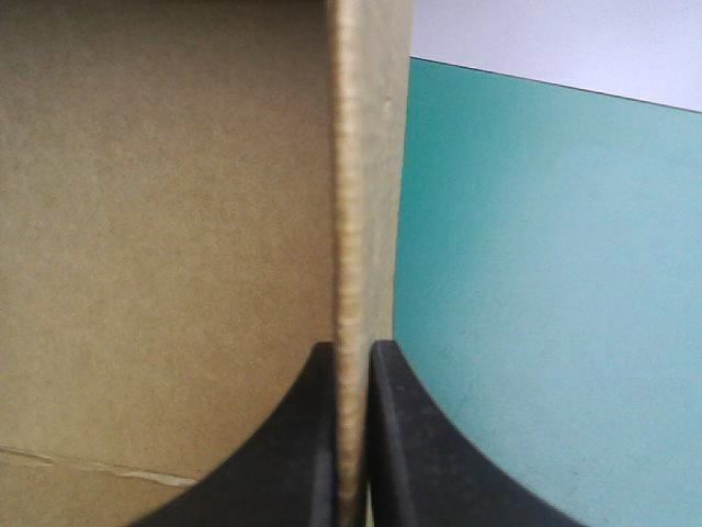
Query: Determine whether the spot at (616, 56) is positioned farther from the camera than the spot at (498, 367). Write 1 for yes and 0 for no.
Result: 1
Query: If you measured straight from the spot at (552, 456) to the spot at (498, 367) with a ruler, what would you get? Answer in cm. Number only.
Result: 6.5
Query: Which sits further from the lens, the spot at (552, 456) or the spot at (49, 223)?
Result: spot at (552, 456)
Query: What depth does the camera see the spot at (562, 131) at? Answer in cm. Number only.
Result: 48.1
